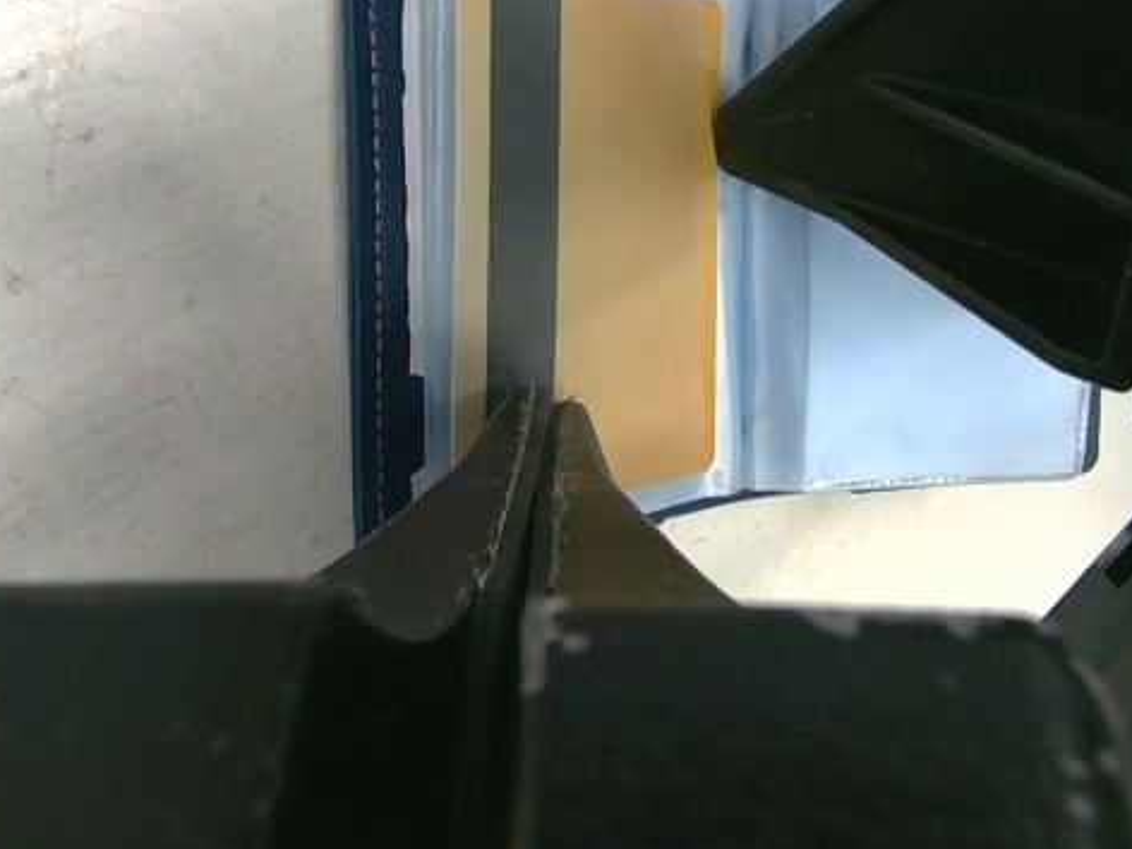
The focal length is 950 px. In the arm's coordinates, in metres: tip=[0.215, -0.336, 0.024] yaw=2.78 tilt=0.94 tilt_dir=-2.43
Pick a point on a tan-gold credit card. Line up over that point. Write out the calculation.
Tan-gold credit card: at (586, 77)
Where the gripper would land: (522, 410)
Gap right in the picture ≈ 0.010 m
Gap up in the picture ≈ 0.054 m
Picture right, in the arm's axes = (cos(yaw), sin(yaw)) = (cos(2.78), sin(2.78)) = (-0.935, 0.354)
Picture up, in the arm's axes = (-sin(yaw), cos(yaw)) = (-0.354, -0.935)
Move = gap right * picture right + gap up * picture up = 0.010 * (-0.935, 0.354) + 0.054 * (-0.354, -0.935) = (-0.028, -0.047) m
Target = tip + move = (0.215, -0.336) + (-0.028, -0.047) = (0.187, -0.383) m
Distance to move = sqrt((-0.028)^2 + (-0.047)^2) = 0.055 m
Lined up already (within 0.02 m)? 0.055 >= 0.02, so no
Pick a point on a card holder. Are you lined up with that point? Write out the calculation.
Card holder: at (548, 226)
Where the gripper would land: (522, 410)
Gap right in the picture ≈ 0.004 m
Gap up in the picture ≈ 0.030 m
Picture right, in the arm's axes = (cos(yaw), sin(yaw)) = (cos(2.78), sin(2.78)) = (-0.935, 0.354)
Picture up, in the arm's axes = (-sin(yaw), cos(yaw)) = (-0.354, -0.935)
Move = gap right * picture right + gap up * picture up = 0.004 * (-0.935, 0.354) + 0.030 * (-0.354, -0.935) = (-0.014, -0.027) m
Target = tip + move = (0.215, -0.336) + (-0.014, -0.027) = (0.201, -0.363) m
Distance to move = sqrt((-0.014)^2 + (-0.027)^2) = 0.030 m
Lined up (within 0.02 m)? 0.030 >= 0.02, so no
